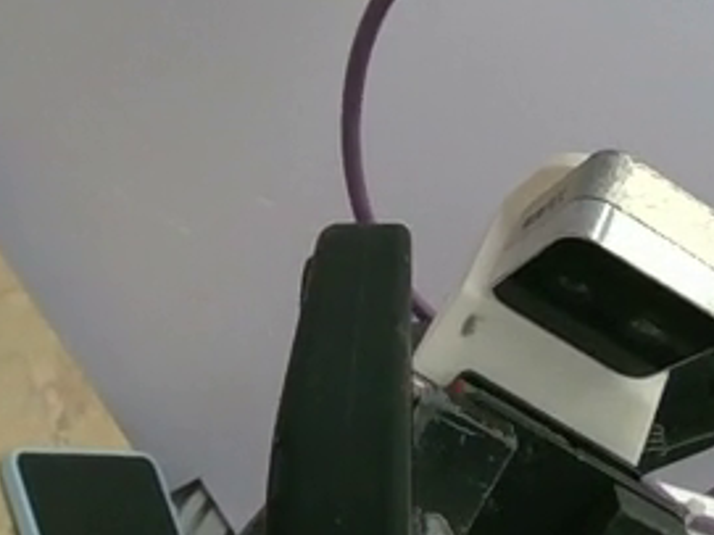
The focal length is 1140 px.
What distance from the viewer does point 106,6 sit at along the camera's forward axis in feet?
2.559

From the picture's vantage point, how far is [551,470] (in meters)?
0.246

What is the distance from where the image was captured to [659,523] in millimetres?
243

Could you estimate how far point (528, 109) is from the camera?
29.30 inches

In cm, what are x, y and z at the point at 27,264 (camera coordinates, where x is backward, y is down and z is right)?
(-84.1, -0.1, -23.9)

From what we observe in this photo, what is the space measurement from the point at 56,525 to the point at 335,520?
65.0 cm

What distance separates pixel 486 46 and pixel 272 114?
0.151 metres

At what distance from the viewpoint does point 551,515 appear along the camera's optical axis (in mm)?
246

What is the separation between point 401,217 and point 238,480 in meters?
0.247

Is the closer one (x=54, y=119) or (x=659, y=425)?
(x=659, y=425)

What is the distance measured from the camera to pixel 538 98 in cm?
74.2

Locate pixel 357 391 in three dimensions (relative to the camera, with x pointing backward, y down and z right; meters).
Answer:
(-0.107, 0.012, 0.000)

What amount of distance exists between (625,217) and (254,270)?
1.958ft

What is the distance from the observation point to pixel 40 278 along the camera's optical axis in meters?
0.843

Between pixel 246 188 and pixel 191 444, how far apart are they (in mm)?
205

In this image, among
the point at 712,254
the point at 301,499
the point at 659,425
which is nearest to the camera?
the point at 301,499

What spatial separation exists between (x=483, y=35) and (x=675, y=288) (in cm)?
53.3

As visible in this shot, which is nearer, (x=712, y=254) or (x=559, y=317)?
(x=712, y=254)

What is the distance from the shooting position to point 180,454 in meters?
0.867

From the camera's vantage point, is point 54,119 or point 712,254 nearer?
point 712,254

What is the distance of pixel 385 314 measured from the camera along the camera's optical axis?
0.114 meters

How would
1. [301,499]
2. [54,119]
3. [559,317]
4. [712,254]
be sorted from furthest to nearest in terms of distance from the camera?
[54,119] → [559,317] → [712,254] → [301,499]

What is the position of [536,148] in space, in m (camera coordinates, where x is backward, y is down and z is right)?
(-0.750, -0.077, 0.119)
